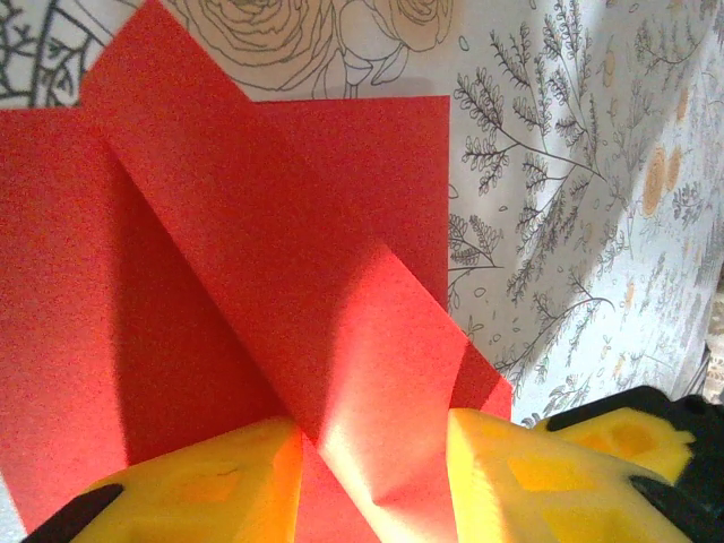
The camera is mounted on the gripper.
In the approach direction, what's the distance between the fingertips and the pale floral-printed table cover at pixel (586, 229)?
4.5 in

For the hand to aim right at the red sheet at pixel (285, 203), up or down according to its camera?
Up

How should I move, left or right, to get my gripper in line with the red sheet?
Left

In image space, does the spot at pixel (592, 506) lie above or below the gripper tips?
Below

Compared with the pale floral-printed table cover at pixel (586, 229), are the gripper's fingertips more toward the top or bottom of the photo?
Bottom

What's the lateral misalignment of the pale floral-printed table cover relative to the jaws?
3.7 in to the right

